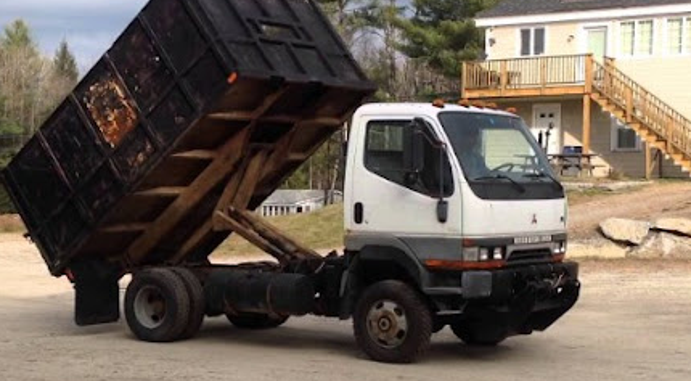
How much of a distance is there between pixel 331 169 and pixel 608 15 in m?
17.5

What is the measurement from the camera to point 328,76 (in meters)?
12.5

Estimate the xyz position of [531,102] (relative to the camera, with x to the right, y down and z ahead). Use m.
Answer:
(6.97, -3.32, 41.69)

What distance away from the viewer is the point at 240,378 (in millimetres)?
10454

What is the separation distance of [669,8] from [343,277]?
1193 inches

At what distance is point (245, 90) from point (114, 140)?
1707mm

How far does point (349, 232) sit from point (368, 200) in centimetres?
42

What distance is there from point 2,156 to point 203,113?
204 feet

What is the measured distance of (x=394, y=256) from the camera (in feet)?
35.8

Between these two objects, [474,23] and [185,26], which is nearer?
[185,26]

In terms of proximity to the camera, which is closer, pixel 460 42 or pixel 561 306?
pixel 561 306

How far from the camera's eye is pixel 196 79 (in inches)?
454

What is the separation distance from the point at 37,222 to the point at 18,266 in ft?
45.6

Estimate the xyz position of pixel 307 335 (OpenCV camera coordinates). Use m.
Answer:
(-0.47, 1.81, 13.73)

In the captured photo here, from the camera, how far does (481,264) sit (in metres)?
10.5

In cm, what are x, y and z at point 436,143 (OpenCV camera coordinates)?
(87, -45, 1059)

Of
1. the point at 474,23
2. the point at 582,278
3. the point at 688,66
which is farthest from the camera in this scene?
the point at 474,23

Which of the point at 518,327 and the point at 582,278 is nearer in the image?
the point at 518,327

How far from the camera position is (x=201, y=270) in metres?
12.9

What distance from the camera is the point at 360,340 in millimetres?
11224

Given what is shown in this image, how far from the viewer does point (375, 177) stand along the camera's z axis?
11.2 meters

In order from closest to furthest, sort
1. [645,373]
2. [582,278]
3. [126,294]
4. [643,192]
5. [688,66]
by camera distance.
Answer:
[645,373], [126,294], [582,278], [643,192], [688,66]

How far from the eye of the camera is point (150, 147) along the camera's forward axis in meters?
11.8
